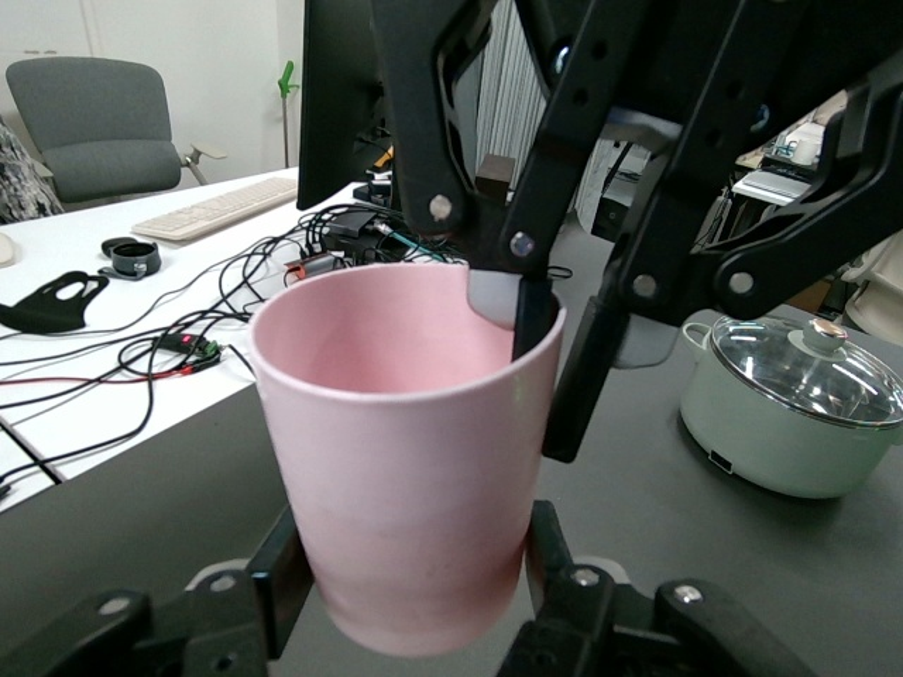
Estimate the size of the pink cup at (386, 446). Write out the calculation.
Real size ≈ 9.7 cm
Edge pixels: (355, 639), (417, 265)
Size in pixels = √((417 − 355)² + (639 − 265)²) = 379 px
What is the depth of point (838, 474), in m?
0.634
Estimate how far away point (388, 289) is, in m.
0.153
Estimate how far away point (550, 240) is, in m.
0.121
